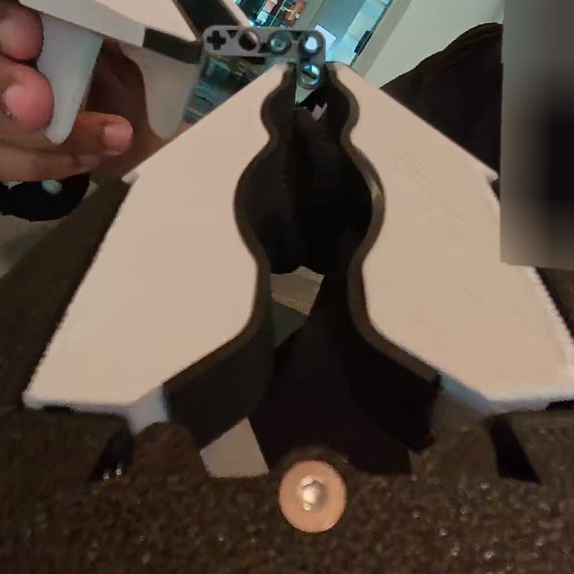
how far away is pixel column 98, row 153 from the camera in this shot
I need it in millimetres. 228 mm
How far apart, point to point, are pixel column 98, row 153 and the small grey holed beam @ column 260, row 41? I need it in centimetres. 11.6 cm
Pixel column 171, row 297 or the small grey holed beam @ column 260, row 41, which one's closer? Pixel column 171, row 297
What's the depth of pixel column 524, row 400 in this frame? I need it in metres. 0.069 m
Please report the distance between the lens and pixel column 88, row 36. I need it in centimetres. 15.7 cm
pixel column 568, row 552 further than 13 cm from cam No
